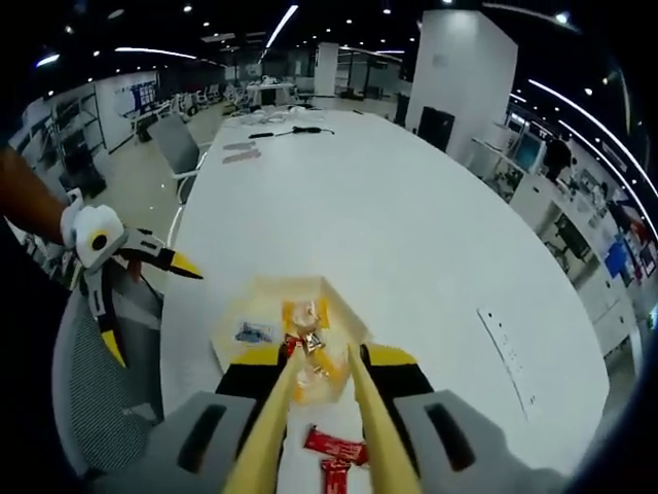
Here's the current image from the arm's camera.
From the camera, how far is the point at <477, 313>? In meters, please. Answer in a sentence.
The depth at the point at <477, 313> is 0.340 m.
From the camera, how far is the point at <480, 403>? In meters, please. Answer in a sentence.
The depth at the point at <480, 403> is 0.216 m.
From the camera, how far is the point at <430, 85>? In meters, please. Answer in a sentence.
The depth at the point at <430, 85> is 2.049 m.
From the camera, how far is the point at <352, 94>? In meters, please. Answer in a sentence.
The depth at the point at <352, 94> is 4.808 m.
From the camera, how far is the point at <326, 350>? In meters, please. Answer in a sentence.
The depth at the point at <326, 350> is 0.278 m.
